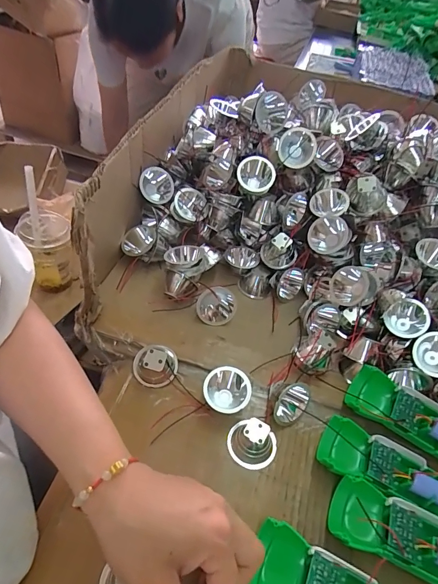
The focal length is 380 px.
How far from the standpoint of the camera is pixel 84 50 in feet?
3.992

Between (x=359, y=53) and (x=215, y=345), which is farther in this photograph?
(x=359, y=53)

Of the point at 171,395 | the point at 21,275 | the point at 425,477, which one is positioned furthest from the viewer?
the point at 171,395

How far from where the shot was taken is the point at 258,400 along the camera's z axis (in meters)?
0.365

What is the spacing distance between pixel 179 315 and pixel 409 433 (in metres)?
0.247

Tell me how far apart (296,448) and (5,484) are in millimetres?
234

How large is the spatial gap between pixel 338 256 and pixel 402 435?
19.2cm

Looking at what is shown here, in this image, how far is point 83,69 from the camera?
1.253 metres

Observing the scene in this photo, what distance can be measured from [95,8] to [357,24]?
0.814 metres

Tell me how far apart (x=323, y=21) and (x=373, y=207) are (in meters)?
0.985

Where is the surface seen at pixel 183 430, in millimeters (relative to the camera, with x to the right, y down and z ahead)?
(-33, 128, 340)

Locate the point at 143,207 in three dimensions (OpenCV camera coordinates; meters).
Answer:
(-0.091, -0.100, 0.457)

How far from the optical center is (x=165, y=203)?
1.514 feet

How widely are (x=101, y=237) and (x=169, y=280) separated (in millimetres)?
93

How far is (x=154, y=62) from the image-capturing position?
2.300 feet

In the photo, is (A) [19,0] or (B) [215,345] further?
(A) [19,0]

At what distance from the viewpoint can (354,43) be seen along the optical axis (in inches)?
42.51

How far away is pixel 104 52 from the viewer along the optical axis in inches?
30.06

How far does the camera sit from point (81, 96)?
4.418 feet

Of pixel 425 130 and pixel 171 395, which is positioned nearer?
pixel 171 395

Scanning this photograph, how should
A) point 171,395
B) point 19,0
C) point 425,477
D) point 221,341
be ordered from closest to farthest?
point 425,477 < point 171,395 < point 221,341 < point 19,0

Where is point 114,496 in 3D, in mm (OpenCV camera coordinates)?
(-62, 123, 219)

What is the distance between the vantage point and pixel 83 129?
1.458m
